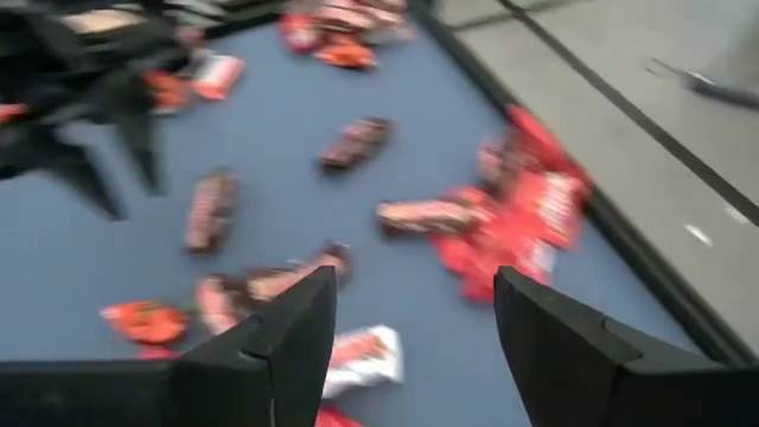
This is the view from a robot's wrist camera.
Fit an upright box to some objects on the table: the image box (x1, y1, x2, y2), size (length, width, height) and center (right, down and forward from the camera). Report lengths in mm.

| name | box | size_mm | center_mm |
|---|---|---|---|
| red candy wrapper | [510, 171, 588, 249] | [66, 64, 26] | [159, -4, 361] |
| red candy wrapper | [506, 106, 572, 171] | [110, 31, 53] | [152, -79, 397] |

